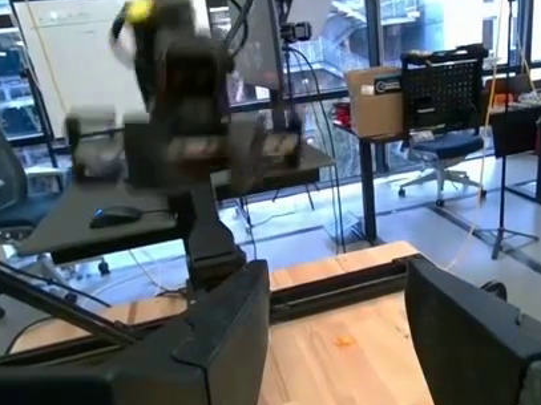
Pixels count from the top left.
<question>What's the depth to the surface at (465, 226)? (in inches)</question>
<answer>113.7</answer>
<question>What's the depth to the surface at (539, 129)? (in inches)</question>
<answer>117.8</answer>
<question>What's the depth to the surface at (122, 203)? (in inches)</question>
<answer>48.2</answer>
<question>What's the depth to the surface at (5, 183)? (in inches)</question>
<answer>105.3</answer>
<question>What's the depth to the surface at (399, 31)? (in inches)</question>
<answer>142.2</answer>
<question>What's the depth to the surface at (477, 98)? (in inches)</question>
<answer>91.4</answer>
